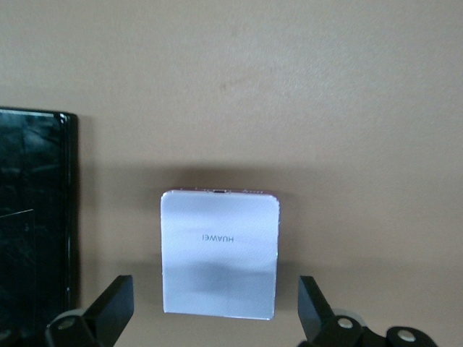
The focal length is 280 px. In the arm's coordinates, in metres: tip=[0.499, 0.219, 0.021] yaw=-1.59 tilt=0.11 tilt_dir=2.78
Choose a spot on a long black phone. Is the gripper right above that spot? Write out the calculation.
Long black phone: at (32, 217)
Spot straight below the gripper: (218, 270)
Gap right in the image ≈ -0.120 m
Gap up in the image ≈ 0.035 m
Image right, in the arm's axes = (cos(yaw), sin(yaw)) = (cos(-1.59), sin(-1.59)) = (-0.019, -1.000)
Image up, in the arm's axes = (-sin(yaw), cos(yaw)) = (1.000, -0.019)
Move = gap right × image right + gap up × image up = -0.120 × (-0.019, -1.000) + 0.035 × (1.000, -0.019) = (0.037, 0.119) m
New position = tip + move = (0.499, 0.219) + (0.037, 0.119) = (0.536, 0.338) m
Distance to move = √(0.037² + 0.119²) = 0.125 m
Lined up (within 0.02 m)? 0.125 ≥ 0.02, so no
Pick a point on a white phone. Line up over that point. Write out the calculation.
White phone: at (218, 253)
Spot straight below the gripper: (218, 270)
Gap right in the image ≈ 0.001 m
Gap up in the image ≈ 0.011 m
Image right, in the arm's axes = (cos(yaw), sin(yaw)) = (cos(-1.59), sin(-1.59)) = (-0.019, -1.000)
Image up, in the arm's axes = (-sin(yaw), cos(yaw)) = (1.000, -0.019)
Move = gap right × image right + gap up × image up = 0.001 × (-0.019, -1.000) + 0.011 × (1.000, -0.019) = (0.011, -0.001) m
New position = tip + move = (0.499, 0.219) + (0.011, -0.001) = (0.510, 0.218) m
Distance to move = √(0.011² + (-0.001)²) = 0.011 m
Lined up already (within 0.02 m)? 0.011 < 0.02, so yes
